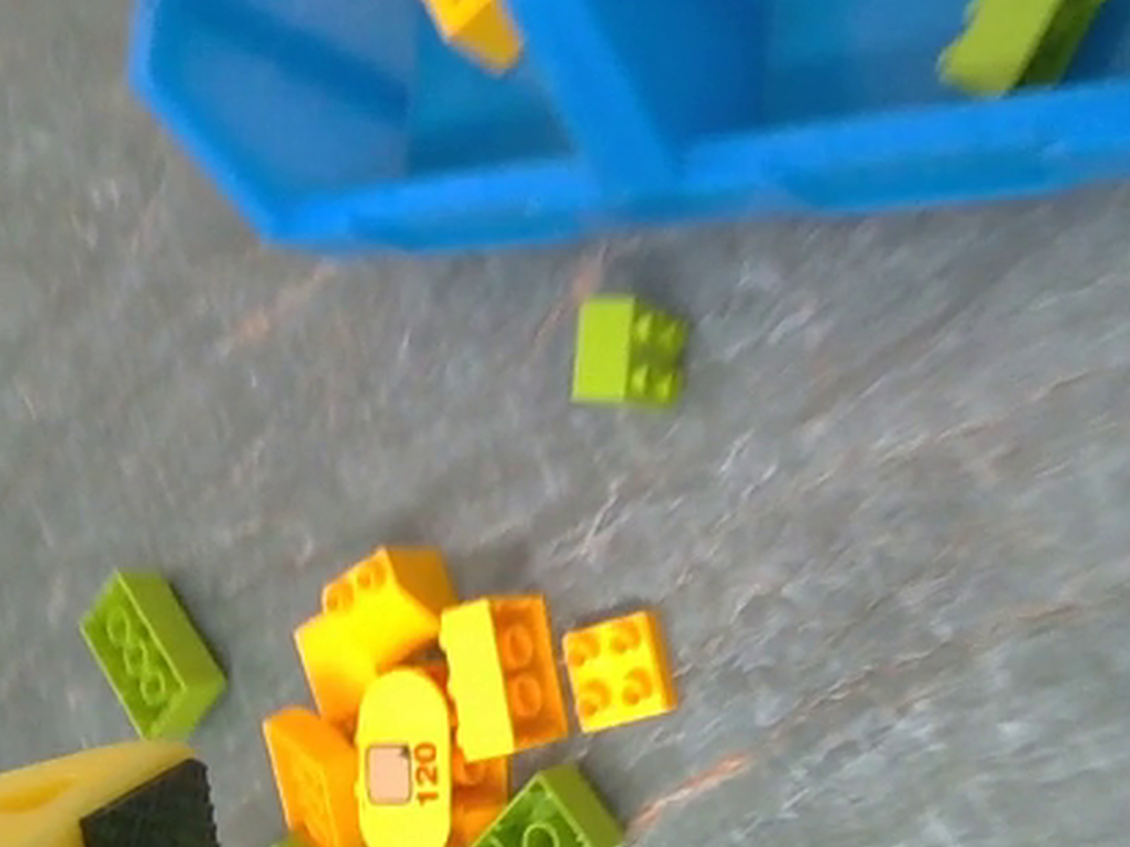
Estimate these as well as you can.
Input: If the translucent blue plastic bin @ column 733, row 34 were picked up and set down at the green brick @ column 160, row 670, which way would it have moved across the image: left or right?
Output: left
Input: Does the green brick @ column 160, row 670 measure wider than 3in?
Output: no
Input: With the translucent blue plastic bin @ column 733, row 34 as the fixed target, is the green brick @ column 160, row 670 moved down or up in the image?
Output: up
